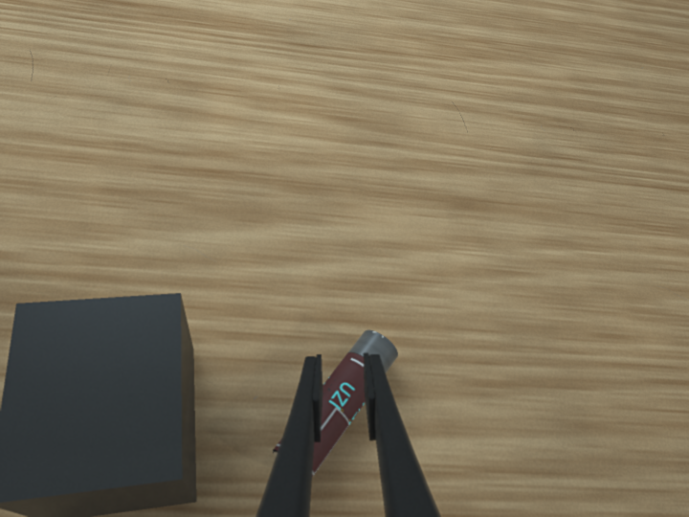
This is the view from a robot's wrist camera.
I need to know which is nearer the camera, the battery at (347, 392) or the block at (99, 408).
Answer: block
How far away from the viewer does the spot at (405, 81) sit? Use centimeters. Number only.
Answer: 26.9
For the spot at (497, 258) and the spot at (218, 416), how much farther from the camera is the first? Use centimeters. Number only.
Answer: 4.7
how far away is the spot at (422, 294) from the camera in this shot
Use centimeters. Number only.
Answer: 21.2
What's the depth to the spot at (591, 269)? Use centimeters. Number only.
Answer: 23.0
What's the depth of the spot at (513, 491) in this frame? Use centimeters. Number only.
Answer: 18.0
